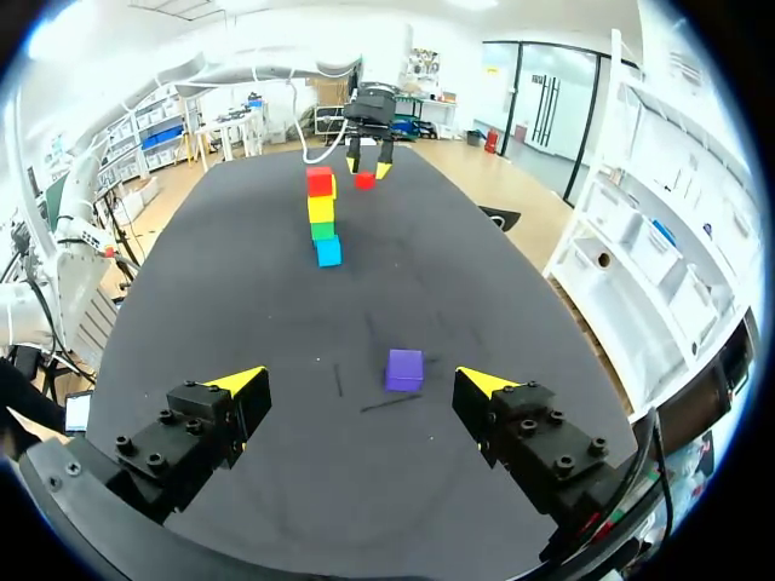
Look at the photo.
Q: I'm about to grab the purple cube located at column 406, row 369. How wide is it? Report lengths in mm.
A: 33 mm.
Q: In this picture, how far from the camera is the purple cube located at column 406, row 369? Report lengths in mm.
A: 209 mm.
